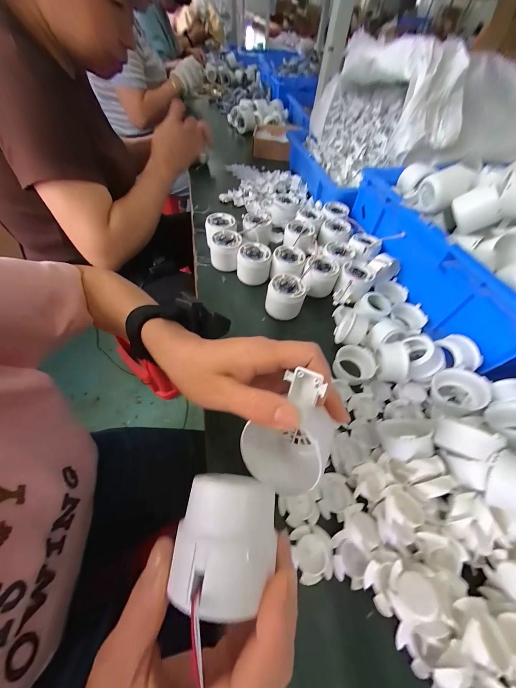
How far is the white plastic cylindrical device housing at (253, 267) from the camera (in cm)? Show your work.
Edges: (253, 242), (253, 286)
Actual size ≈ 7.8 cm
Size in pixels = 286 − 242 = 44 px
Focal length ≈ 230 px
Depth = focal length × actual size / size in pixels = 230 × 7.8 / 44 = 40.8 cm
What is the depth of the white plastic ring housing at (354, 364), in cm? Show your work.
Edges: (332, 366), (377, 366)
Actual size ≈ 6.3 cm
Size in pixels = 377 − 332 = 45 px
Depth = focal length × actual size / size in pixels = 230 × 6.3 / 45 = 32.2 cm
